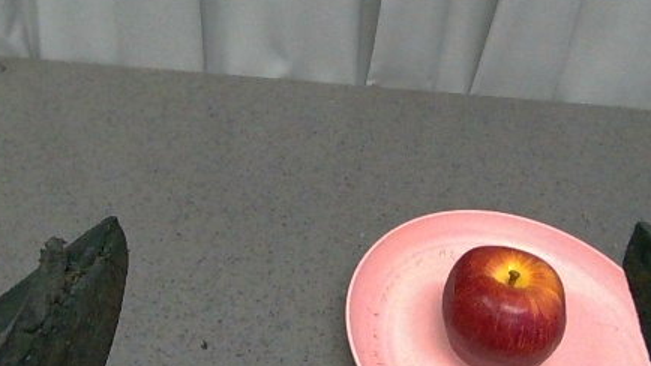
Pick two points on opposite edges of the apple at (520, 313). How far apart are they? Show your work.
True size ~ 7.4 cm
Opposite edges: (443, 313), (566, 313)
Size in pixels = 566 - 443 = 123 px
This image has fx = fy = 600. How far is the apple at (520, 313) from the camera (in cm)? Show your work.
Distance from the camera = focal length * true size / size in pixels = 600 * 7.4 / 123 = 36.1 cm
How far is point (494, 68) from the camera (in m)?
0.698
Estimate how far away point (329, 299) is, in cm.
45.0
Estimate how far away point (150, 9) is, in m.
0.699
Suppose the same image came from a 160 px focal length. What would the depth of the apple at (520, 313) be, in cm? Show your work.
Distance from the camera = focal length * true size / size in pixels = 160 * 7.4 / 123 = 9.6 cm
